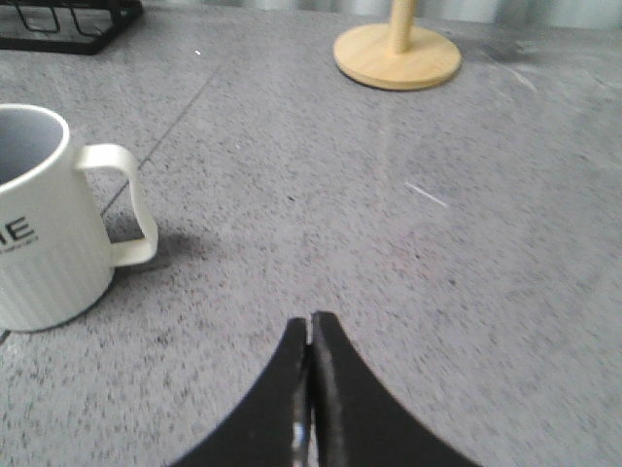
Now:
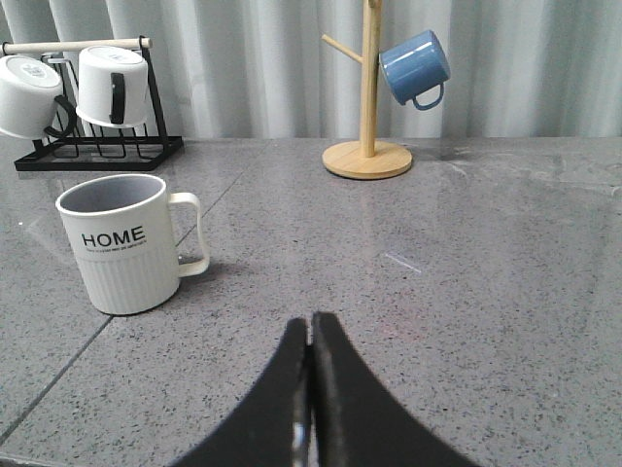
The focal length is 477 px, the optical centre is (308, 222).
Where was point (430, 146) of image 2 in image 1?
[482, 36]
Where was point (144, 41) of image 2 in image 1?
out of view
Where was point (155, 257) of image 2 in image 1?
[60, 256]
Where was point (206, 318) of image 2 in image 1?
[149, 346]
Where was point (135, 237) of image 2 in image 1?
[16, 236]
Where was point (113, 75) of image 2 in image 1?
out of view
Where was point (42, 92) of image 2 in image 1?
out of view
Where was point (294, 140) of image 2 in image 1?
[296, 14]
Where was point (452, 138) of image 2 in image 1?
[511, 24]
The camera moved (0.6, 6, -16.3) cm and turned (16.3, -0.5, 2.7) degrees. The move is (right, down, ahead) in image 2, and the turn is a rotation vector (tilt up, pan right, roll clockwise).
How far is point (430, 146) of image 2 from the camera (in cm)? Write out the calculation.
In image 1: (482, 36)
Lens distortion: small
Corrected for the turn = (482, 36) rotated by (-16.3, 0.5, -2.7) degrees = (470, 173)
Shift in x = 470 - 430 = 40 px
Pixels from centre = 470 - 308 = 162 px
Depth = (focal length · move right - pixels from centre · move ahead) / shift = (477 · 0.6 - 162 · (-16.3)) / 40 = (286.2 - (-2640.6)) / 40 = 2926.8 / 40 = 73.2 cm
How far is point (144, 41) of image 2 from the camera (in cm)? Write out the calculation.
In image 1: out of view, so can't triangulate
Depth by eye ≈ 66.2 cm
